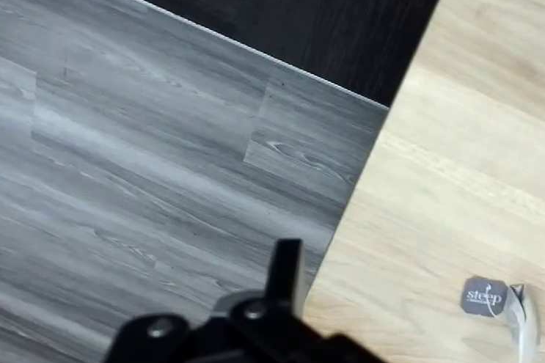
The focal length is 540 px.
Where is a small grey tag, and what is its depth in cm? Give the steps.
Location: (484, 291)
Edge pixels: (462, 292), (504, 301)
Span in pixels = √((504 − 462)² + (301 − 292)²) = 43 px
Physical span ≈ 2.8 cm
Depth = focal length × physical span ÷ span in pixels = 540 × 2.8 ÷ 43 = 35.2 cm
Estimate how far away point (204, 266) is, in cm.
145.4
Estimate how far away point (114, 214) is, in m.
1.428
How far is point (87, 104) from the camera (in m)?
1.299
